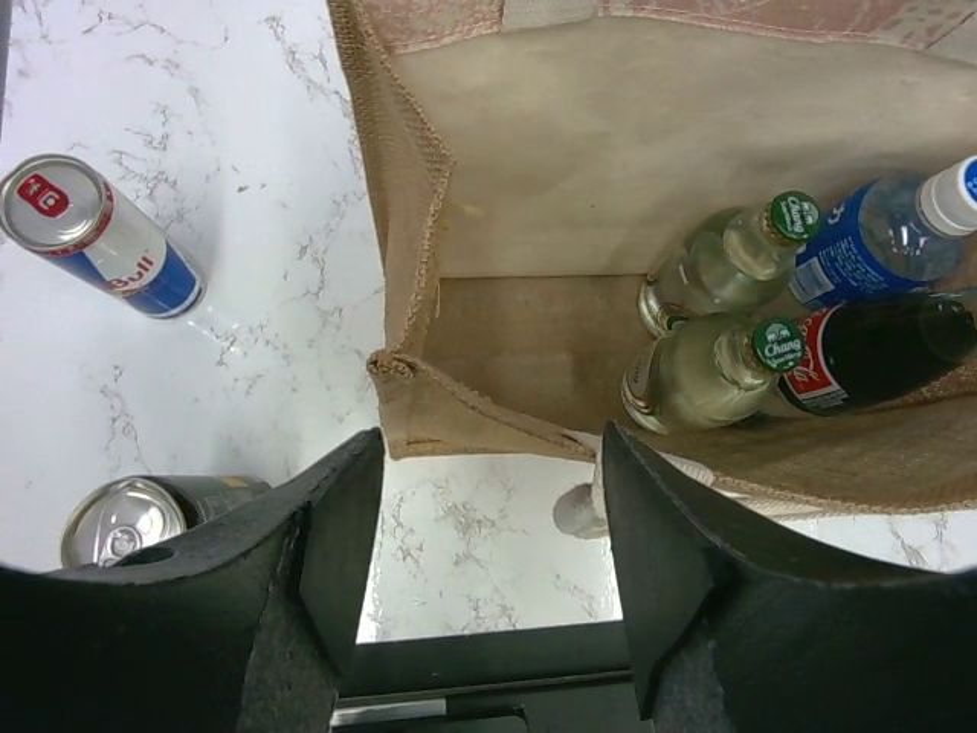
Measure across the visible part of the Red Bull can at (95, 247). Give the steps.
Physical span ≈ 5.1 cm
Endpoints: (79, 277), (124, 195)
Apparent span = √((124 - 79)² + (277 - 195)²) = 94 px
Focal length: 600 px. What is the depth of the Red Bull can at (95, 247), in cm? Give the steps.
Distance from the camera = focal length · physical span / apparent span = 600 · 5.1 / 94 = 32.6 cm
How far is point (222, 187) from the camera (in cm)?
44.3
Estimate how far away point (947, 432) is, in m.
0.25
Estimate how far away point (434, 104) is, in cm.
25.1
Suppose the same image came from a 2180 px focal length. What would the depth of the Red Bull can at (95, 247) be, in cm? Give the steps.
Distance from the camera = focal length · physical span / apparent span = 2180 · 5.1 / 94 = 118.3 cm
